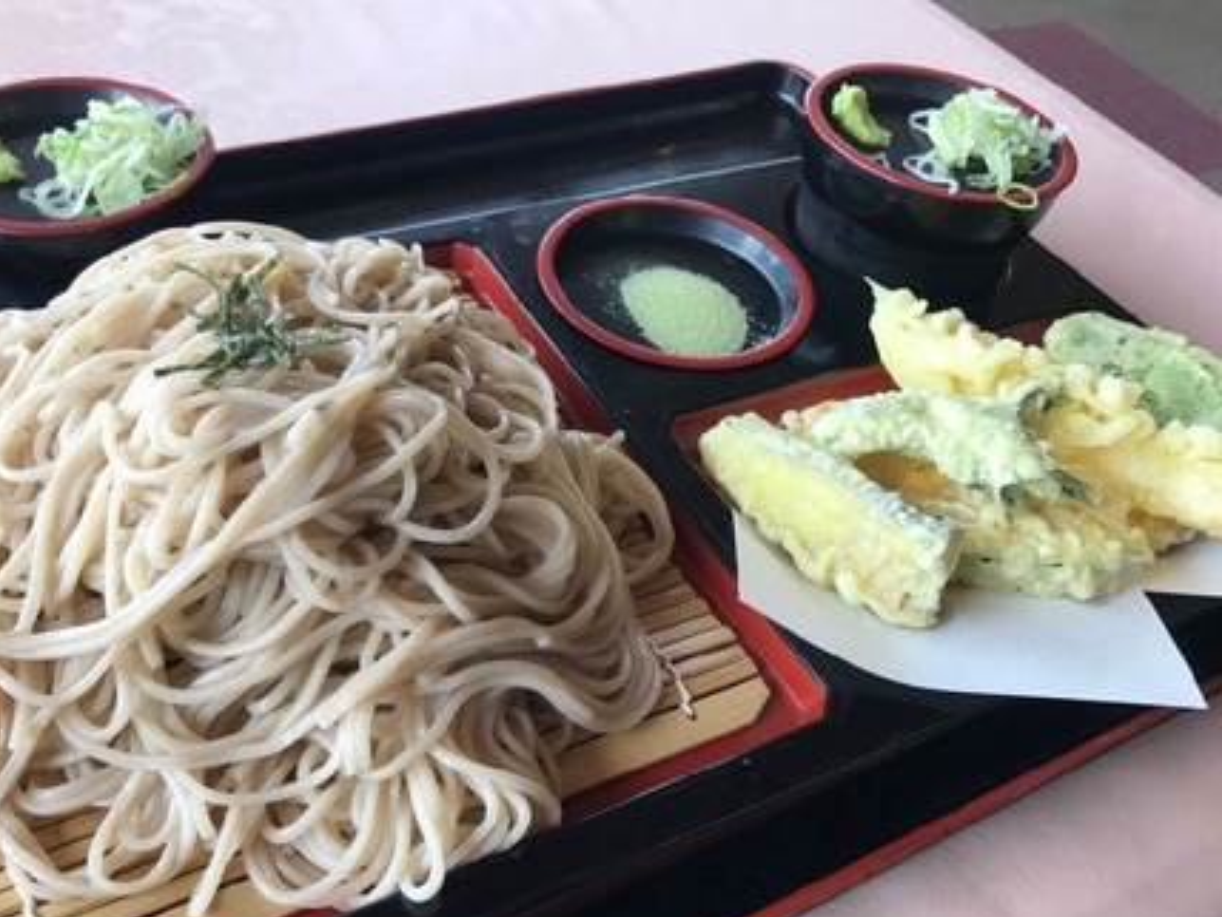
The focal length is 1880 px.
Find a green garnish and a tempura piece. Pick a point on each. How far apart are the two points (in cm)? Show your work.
Green garnish: pixel (115, 158), depth ≈ 54.5 cm
Tempura piece: pixel (1024, 533), depth ≈ 51.6 cm
Difference in the image plane ≈ 27.8 cm
Depth difference = 54.5 - 51.6 = 2.9 cm
Straight-line distance = √(difference in the image plane² + depth difference²) = √(27.8² + 2.9²) = 28.0 cm
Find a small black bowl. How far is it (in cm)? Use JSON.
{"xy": [7, 217], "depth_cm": 54.3}
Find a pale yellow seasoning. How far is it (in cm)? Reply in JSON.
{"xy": [685, 311], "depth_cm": 59.6}
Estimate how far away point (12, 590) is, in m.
0.448
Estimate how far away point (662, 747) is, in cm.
47.6
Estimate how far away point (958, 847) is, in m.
0.490
